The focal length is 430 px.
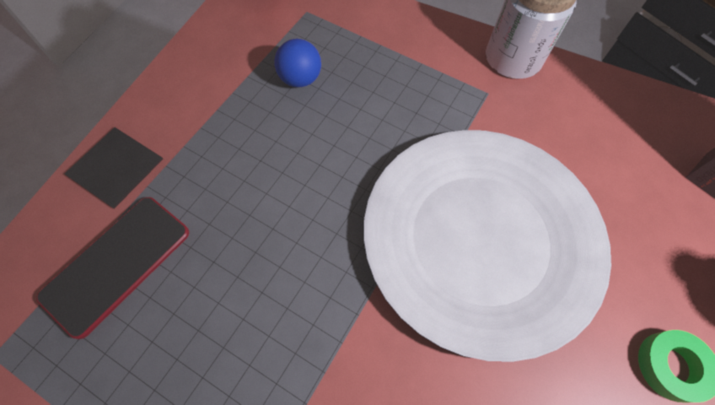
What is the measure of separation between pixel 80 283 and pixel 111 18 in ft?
6.107

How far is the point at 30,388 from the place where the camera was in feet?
1.296

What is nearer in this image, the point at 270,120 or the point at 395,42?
the point at 270,120

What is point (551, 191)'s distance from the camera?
47.4cm

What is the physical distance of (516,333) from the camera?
407 mm

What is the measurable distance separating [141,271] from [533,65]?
506 millimetres

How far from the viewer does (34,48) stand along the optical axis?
1.790 meters

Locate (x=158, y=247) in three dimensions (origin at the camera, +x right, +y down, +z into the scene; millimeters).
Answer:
(-206, 47, 445)

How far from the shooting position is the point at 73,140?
1.601m

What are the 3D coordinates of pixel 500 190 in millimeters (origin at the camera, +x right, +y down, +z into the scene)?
(161, -14, 483)

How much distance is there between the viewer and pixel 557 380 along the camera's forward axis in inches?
15.88

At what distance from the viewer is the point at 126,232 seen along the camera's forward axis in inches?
17.78

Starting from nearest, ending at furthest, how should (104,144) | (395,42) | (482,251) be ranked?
1. (482,251)
2. (104,144)
3. (395,42)

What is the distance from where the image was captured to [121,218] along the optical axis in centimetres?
45.8

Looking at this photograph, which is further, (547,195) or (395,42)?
(395,42)

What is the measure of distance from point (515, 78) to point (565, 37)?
5.165ft

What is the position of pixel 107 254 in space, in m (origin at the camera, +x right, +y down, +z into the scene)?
(-0.257, 0.053, 0.441)

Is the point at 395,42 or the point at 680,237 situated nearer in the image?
the point at 680,237

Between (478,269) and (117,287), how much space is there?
14.32 inches

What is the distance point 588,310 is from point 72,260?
20.47 inches

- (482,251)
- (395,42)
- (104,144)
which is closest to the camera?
(482,251)

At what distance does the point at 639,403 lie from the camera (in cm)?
39.5

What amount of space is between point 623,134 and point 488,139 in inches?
6.89
